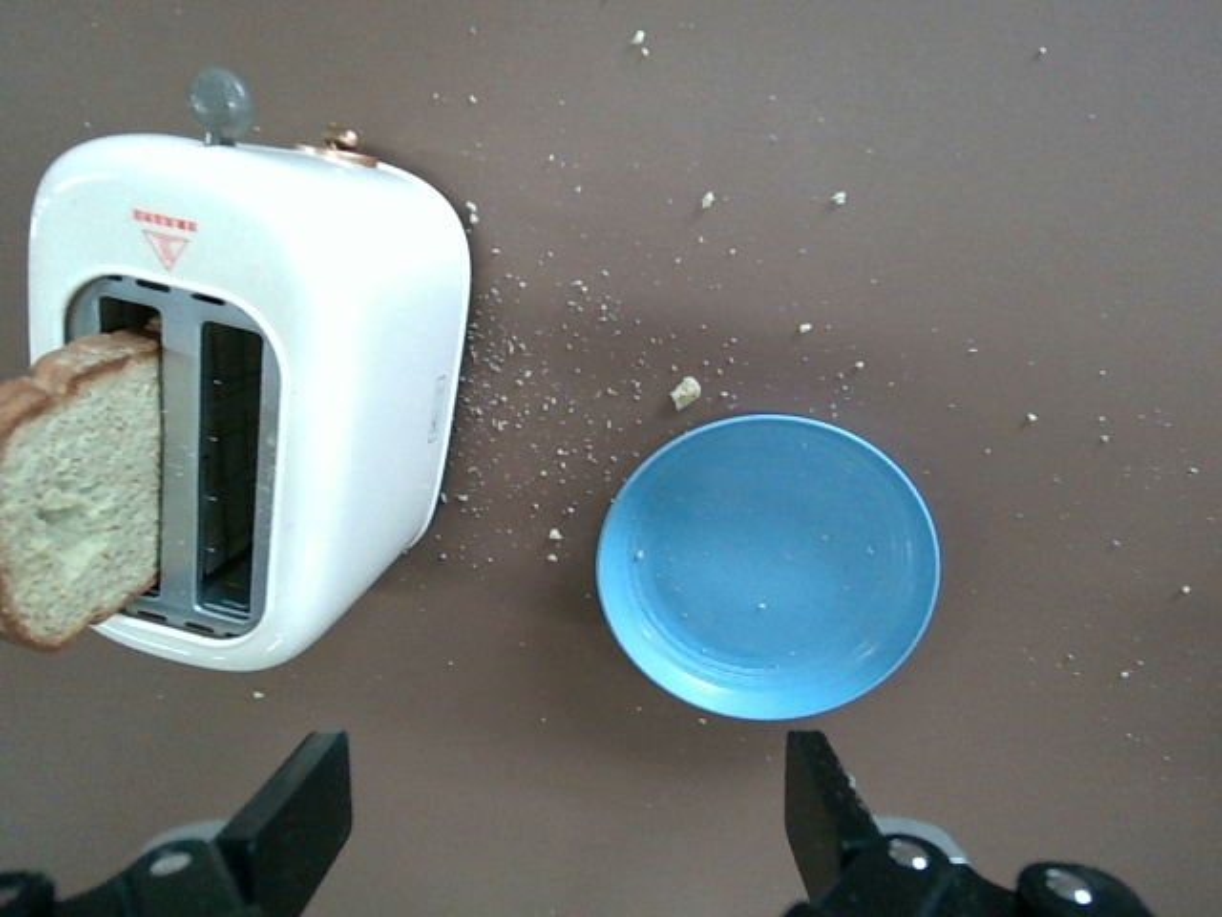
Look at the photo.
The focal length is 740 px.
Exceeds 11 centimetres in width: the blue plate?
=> yes
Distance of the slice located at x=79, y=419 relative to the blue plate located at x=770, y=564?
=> The distance is about 34.8 centimetres.
